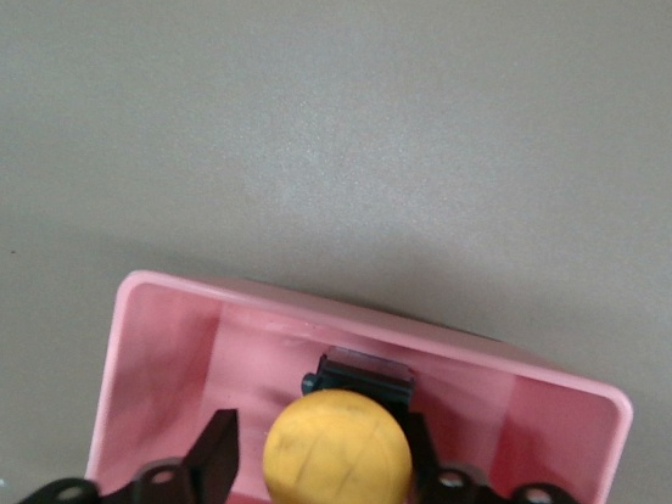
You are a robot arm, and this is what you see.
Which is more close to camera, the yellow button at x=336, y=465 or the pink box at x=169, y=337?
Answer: The yellow button, I think.
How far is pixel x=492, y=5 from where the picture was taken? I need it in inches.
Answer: 7.4 in, roughly.
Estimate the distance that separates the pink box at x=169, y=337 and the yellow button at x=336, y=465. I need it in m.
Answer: It's about 0.076 m.
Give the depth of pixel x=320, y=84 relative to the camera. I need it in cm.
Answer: Roughly 19.5 cm.
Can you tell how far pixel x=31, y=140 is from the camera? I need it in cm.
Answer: About 20.8 cm from the camera.
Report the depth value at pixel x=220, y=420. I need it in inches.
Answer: The camera is 5.7 in from pixel x=220, y=420.
